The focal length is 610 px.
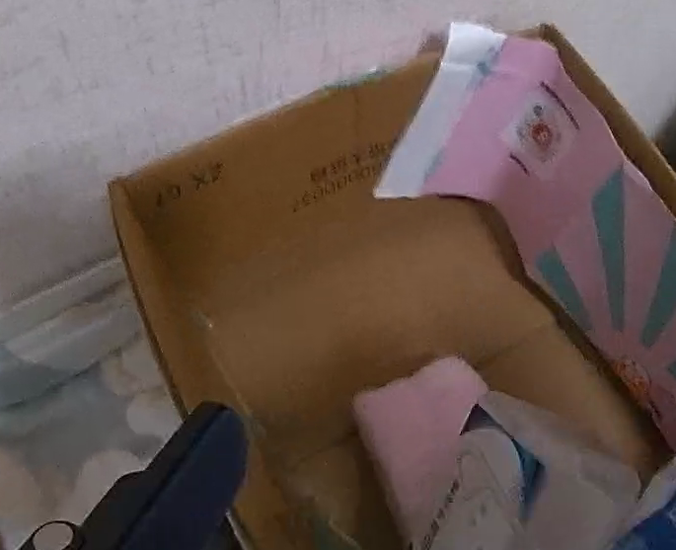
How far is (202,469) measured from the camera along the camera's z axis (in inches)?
3.86

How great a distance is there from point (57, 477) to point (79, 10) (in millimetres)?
178

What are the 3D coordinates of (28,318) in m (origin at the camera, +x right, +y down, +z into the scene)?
(-0.135, 0.019, 0.238)

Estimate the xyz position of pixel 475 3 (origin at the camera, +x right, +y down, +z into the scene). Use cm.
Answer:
(5.1, -11.1, 22.6)

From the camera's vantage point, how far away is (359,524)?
21.9 cm

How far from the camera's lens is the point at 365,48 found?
0.226 metres

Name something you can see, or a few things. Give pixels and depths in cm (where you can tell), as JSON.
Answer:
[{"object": "pink pack", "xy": [419, 425]}, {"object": "clear plastic case", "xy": [503, 533]}, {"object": "cardboard box", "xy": [178, 267], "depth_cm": 24.6}]

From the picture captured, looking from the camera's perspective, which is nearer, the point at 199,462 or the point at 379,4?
the point at 199,462

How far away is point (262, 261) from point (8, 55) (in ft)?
0.450

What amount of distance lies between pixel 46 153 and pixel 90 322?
7.9 centimetres

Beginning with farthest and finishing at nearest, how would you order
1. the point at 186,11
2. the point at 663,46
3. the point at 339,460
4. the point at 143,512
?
the point at 663,46 > the point at 339,460 > the point at 186,11 > the point at 143,512

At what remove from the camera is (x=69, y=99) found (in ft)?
0.639

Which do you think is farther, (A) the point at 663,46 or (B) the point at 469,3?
(A) the point at 663,46

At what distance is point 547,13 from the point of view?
244 millimetres

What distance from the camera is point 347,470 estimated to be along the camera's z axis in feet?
0.750

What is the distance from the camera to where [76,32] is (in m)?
0.175

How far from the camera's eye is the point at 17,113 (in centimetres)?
18.9

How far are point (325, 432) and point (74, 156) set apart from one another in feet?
0.469
